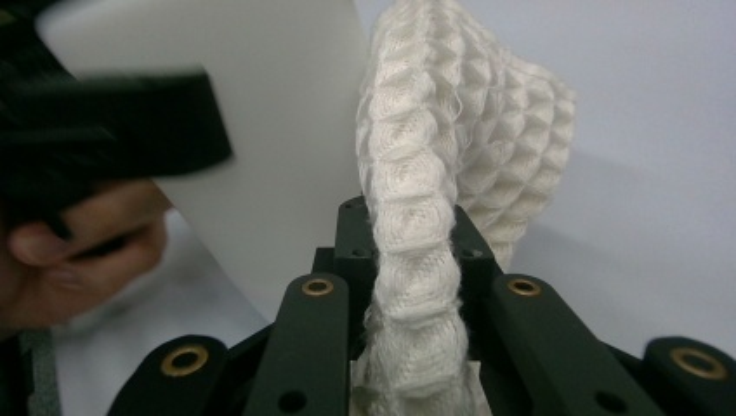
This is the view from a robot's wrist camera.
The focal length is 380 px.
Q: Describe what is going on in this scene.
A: A black gripper with brass-coloured rings on its joints holds a white, textured piece of fabric in front of a pale background. On the left, part of a person's hand is visible near a blurry black object, with a plain white panel behind it.
Q: Which lies at a shorter distance from the camera: the cloth at pixel [426, 215] or the surface at [283, 56]? Reply in plain English.
A: The cloth at pixel [426, 215] is the nearer one.
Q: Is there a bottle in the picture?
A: No
Q: Compared to the point at pixel [278, 111], how much farther from the lens is the surface at [599, 91]? Reply in plain English.
A: About 9.4 cm.
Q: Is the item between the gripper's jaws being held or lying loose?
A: Being held
